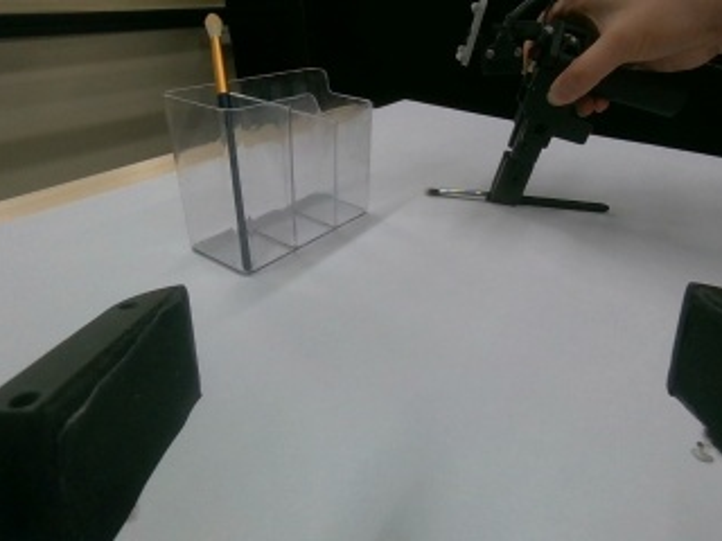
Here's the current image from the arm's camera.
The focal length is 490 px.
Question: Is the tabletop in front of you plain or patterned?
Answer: Plain white

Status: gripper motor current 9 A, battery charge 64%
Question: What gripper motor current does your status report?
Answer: 9 A

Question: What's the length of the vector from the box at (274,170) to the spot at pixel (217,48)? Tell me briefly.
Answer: Around 0.086 m.

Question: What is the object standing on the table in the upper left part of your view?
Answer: It's a clear plastic organizer with divided compartments and a brush standing in it.

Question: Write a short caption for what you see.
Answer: Hand-held gripper over a brush near an organizer

